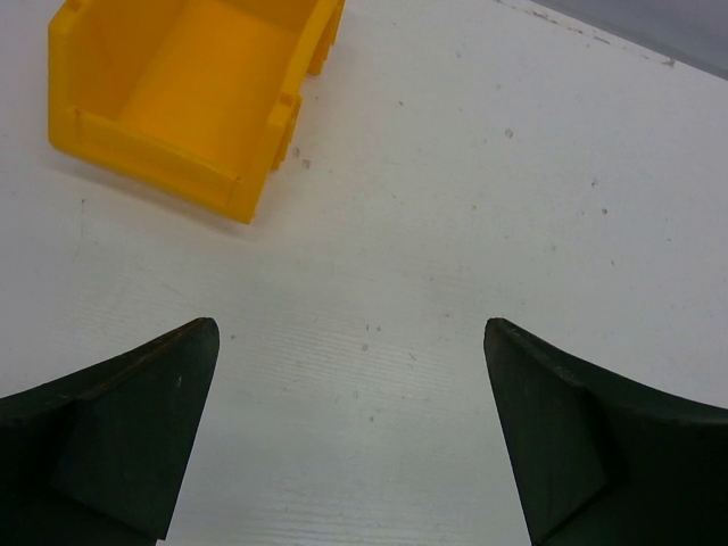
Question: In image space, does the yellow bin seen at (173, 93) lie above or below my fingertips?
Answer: Above.

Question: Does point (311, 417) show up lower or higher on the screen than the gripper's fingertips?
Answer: Lower.

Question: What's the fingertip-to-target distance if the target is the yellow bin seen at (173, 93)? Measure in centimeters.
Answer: 25.1 centimeters.

